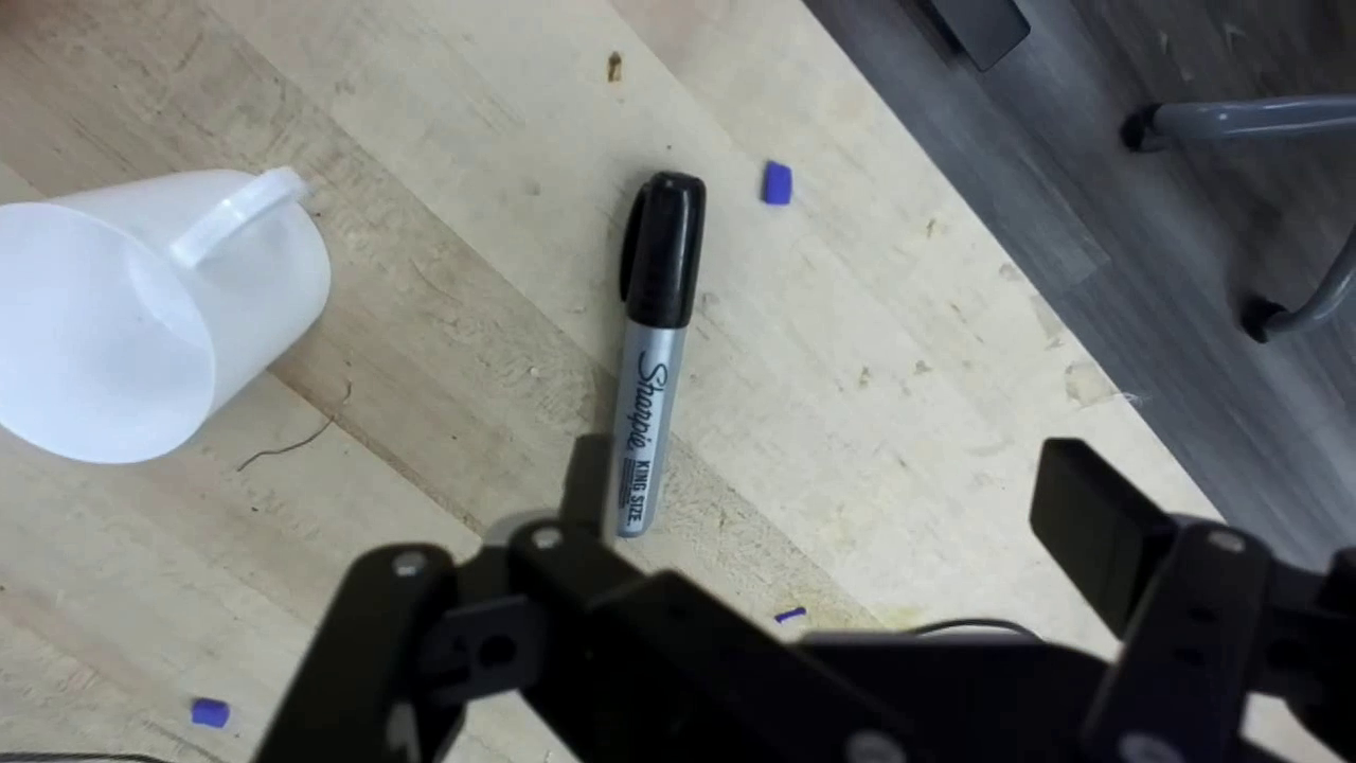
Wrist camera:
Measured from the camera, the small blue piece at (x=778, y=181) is 26.5 centimeters away.
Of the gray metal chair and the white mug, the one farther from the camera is the gray metal chair.
